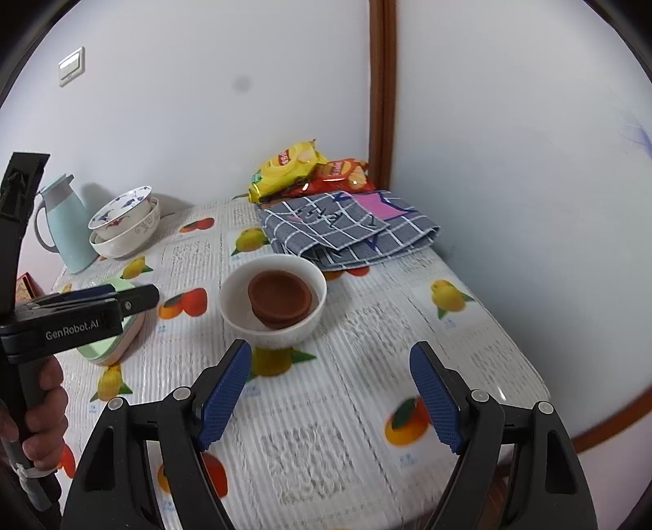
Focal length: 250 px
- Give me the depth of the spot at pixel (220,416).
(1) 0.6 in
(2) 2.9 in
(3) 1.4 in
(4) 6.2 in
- 2
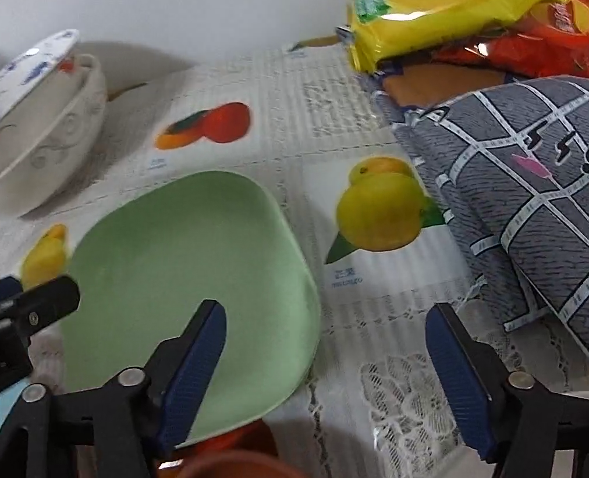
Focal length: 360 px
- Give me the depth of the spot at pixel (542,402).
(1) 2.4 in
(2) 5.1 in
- 1
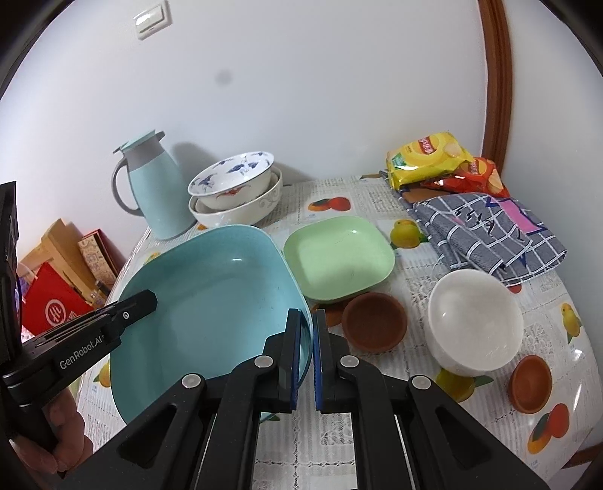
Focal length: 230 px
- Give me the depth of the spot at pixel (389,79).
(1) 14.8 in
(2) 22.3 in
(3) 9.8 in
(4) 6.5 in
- 1
